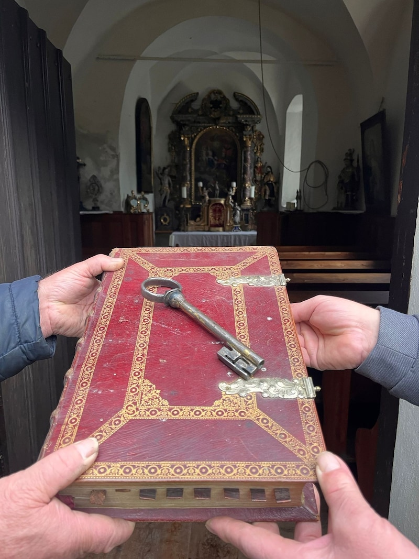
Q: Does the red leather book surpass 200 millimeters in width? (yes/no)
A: yes
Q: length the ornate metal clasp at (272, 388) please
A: 110 millimeters
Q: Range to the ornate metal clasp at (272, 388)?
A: 542 millimeters
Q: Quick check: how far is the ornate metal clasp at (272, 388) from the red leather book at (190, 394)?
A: 89 millimeters
